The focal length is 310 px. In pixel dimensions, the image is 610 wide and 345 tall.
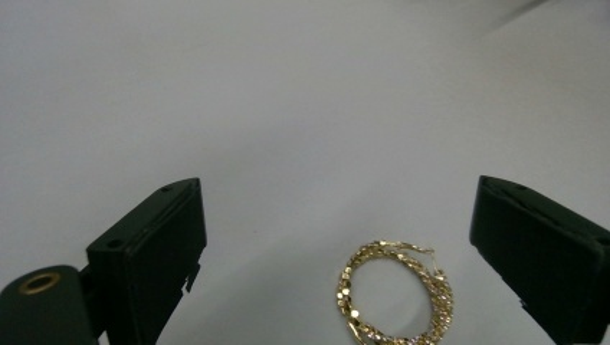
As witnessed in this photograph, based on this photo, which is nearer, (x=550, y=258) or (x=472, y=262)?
(x=550, y=258)

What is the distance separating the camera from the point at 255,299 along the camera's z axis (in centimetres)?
12.6

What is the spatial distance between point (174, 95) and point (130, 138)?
40mm

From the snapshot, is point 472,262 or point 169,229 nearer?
point 169,229

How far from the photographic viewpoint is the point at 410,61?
0.234m

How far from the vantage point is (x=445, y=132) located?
0.623 ft

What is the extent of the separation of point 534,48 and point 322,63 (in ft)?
0.598

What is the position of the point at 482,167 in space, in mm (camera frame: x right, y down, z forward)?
(100, -3, 175)

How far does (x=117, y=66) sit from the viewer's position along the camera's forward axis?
21.0cm

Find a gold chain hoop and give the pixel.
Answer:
[396,296]

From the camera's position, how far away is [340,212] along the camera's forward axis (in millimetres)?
153

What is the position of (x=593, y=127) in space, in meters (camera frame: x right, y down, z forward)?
(0.187, -0.030, 0.201)

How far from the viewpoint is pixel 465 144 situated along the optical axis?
0.185 metres

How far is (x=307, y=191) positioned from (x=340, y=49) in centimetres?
13.3

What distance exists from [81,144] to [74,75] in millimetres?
66

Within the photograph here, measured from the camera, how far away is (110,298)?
0.060 meters

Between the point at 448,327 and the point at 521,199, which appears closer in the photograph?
the point at 521,199

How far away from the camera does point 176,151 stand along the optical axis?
0.169m
